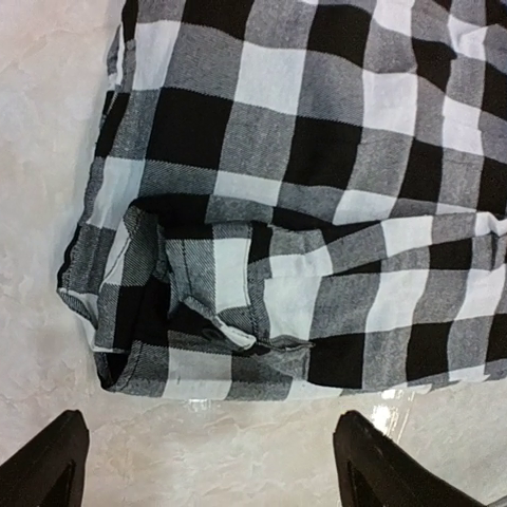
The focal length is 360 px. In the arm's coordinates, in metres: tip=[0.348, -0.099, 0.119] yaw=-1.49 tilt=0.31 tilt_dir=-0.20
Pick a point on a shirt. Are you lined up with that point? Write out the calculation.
Shirt: pixel (316, 217)
Spot straight below the gripper: (195, 320)
Offset right in the image ≈ 0.069 m
Offset up in the image ≈ 0.055 m
Image right, in the arm's axes = (cos(yaw), sin(yaw)) = (cos(-1.49), sin(-1.49)) = (0.081, -0.997)
Image up, in the arm's axes = (-sin(yaw), cos(yaw)) = (0.997, 0.081)
Move = offset right × image right + offset up × image up = 0.069 × (0.081, -0.997) + 0.055 × (0.997, 0.081) = (0.060, -0.064) m
Goal = tip + move = (0.348, -0.099) + (0.060, -0.064) = (0.408, -0.163) m
Length of the move = √(0.060² + (-0.064)²) = 0.088 m
Lined up (within 0.02 m)? 0.088 ≥ 0.02, so no
